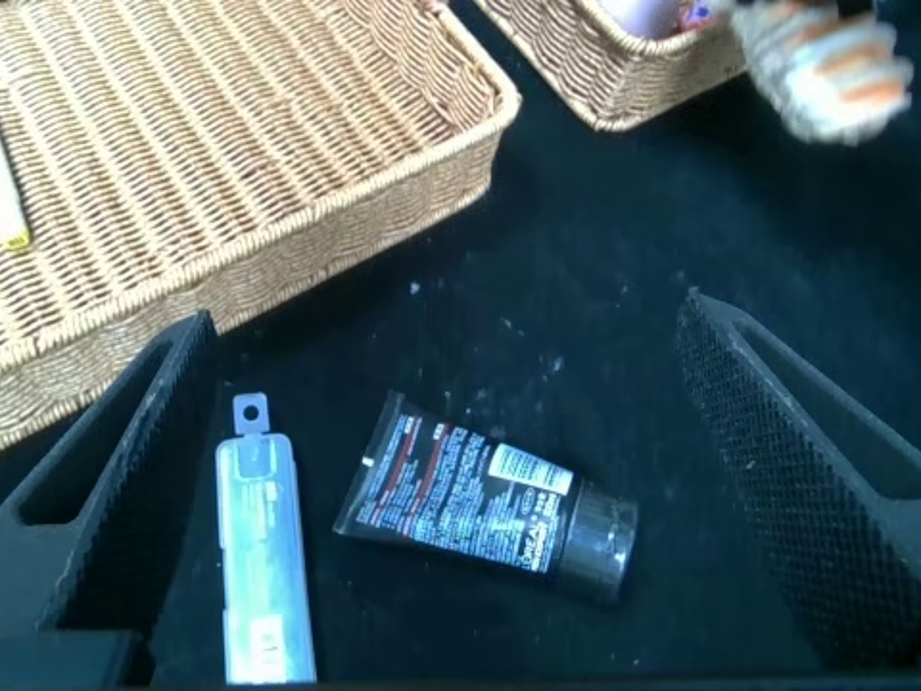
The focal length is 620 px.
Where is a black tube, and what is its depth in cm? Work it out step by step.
Position in the image: (453, 492)
Edge pixels: (363, 461), (623, 570)
Span in the image = √((623 − 363)² + (570 − 461)²) = 282 px
True span ≈ 12.7 cm
Distance from the camera = focal length × true span ÷ span in the image = 620 × 12.7 ÷ 282 = 27.9 cm
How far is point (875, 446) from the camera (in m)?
0.09
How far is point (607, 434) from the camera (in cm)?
32.9
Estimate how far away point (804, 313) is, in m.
0.37
